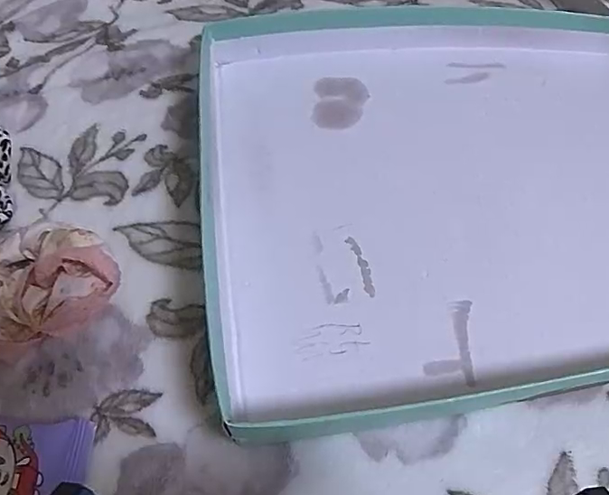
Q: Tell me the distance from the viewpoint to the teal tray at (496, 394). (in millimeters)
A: The depth is 177 millimeters.
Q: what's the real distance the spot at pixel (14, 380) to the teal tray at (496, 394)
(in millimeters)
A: About 200 millimeters apart.
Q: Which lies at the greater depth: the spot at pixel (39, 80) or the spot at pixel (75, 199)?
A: I think the spot at pixel (39, 80).
